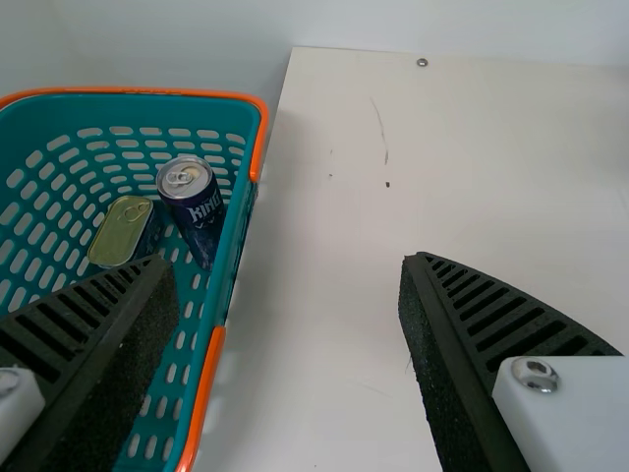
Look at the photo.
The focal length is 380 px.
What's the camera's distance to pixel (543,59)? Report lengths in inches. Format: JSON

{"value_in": 19.1}

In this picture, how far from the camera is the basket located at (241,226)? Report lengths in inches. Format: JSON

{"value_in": 12.4}

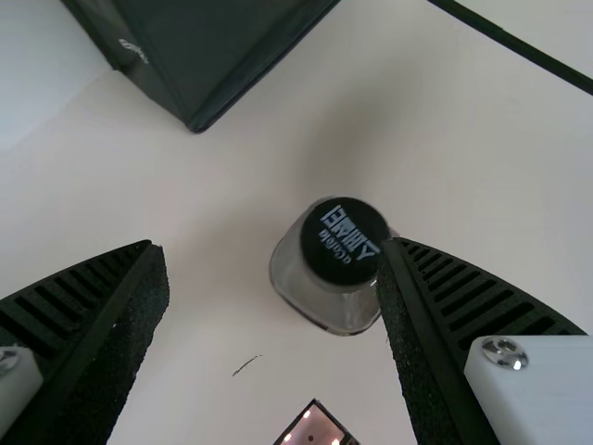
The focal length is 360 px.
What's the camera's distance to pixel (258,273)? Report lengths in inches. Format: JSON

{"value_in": 12.2}

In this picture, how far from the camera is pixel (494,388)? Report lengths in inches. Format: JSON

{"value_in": 2.4}

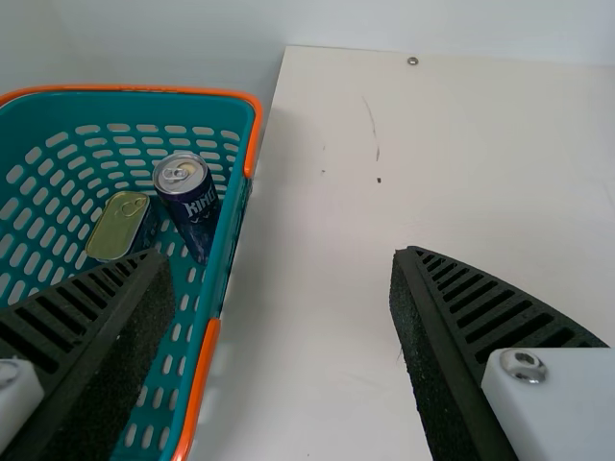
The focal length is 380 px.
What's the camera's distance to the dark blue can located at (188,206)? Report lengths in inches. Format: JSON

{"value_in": 14.7}

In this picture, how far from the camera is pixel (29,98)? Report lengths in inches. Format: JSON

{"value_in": 15.1}

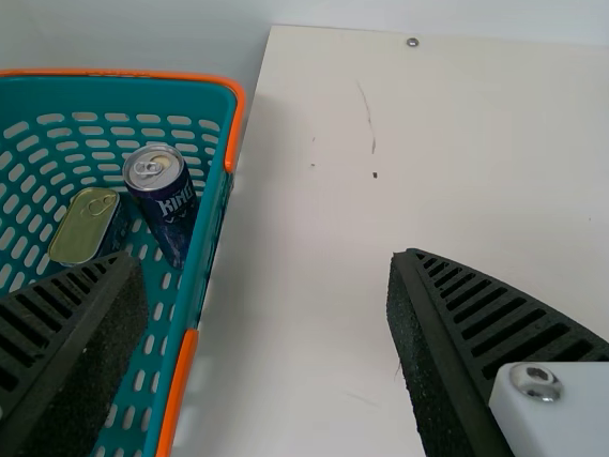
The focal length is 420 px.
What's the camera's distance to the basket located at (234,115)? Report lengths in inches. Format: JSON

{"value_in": 13.4}

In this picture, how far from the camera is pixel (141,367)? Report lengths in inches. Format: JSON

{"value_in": 16.9}

